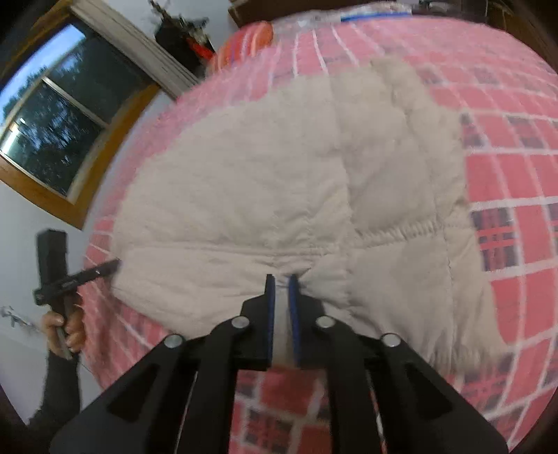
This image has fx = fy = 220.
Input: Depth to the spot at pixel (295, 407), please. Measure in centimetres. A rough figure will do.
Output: approx. 12 cm
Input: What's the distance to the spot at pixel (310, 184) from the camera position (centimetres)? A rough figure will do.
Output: approx. 18 cm
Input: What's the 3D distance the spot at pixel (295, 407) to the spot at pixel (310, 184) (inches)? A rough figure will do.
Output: approx. 7 in
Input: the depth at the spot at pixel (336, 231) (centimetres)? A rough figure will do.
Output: approx. 16 cm
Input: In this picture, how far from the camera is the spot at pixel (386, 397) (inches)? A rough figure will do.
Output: approx. 2 in
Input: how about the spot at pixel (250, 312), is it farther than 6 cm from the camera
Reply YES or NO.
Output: YES
